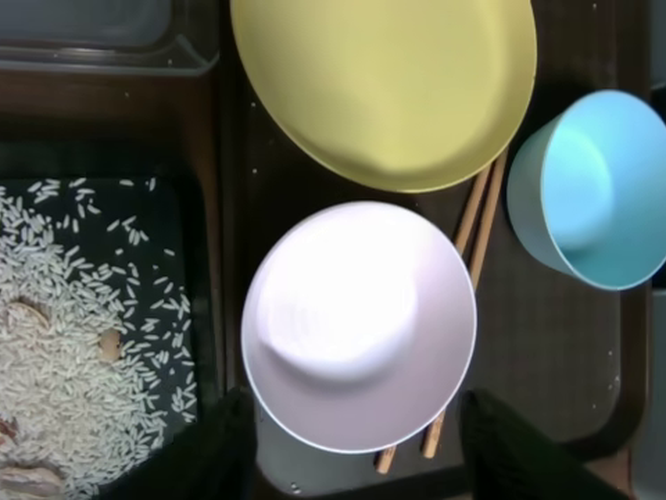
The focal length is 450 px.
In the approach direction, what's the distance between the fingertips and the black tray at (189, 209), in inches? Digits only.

5.5

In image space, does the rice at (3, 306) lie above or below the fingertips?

Above

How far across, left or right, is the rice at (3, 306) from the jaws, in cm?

left: 15.6

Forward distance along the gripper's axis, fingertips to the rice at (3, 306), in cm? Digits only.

9.6

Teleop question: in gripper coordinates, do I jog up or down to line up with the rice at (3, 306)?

down

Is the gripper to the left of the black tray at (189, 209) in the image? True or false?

False

